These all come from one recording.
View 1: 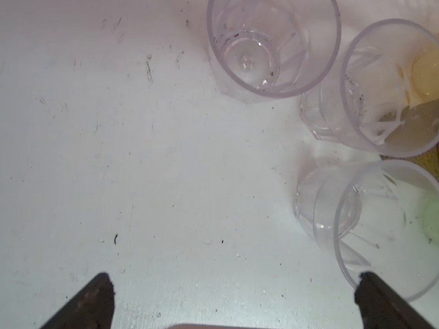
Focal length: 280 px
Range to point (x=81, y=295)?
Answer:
0.092 meters
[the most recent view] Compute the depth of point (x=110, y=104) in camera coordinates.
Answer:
0.238 meters
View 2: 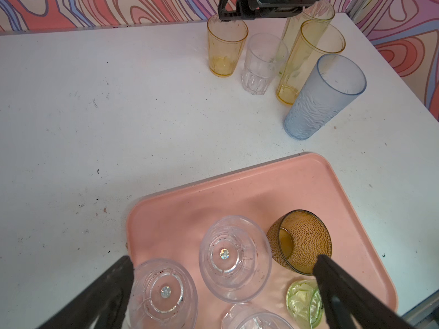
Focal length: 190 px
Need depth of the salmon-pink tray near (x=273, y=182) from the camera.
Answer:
0.350 meters
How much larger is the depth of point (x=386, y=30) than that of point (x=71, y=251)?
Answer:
0.314 meters
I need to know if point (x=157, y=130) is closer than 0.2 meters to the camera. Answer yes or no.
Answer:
No
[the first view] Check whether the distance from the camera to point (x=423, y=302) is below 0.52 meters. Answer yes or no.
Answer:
Yes
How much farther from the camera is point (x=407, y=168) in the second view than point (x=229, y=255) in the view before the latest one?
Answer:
0.151 meters
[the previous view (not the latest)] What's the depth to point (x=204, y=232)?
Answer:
0.253 meters
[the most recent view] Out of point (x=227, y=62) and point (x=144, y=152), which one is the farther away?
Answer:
Point (x=227, y=62)
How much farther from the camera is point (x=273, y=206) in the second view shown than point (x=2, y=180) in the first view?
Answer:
0.100 meters
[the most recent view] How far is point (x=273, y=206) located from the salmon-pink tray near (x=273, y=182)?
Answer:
0.042 meters
